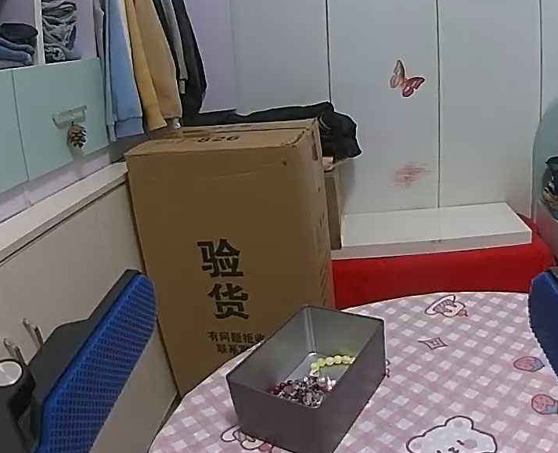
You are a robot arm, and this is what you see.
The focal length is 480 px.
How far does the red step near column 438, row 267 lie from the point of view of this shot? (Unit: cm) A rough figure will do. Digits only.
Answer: 148
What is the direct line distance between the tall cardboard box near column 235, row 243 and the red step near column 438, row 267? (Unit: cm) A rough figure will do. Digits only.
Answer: 69
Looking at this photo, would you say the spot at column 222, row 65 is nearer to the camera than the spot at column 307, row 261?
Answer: No.
